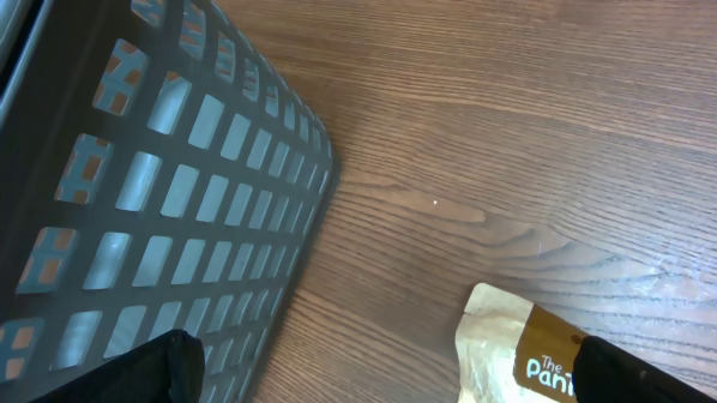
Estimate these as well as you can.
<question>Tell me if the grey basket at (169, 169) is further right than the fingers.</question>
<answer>No.</answer>
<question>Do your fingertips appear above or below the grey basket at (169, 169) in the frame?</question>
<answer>Below.</answer>
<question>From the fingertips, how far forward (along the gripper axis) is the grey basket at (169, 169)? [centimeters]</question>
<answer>9.7 centimeters.</answer>
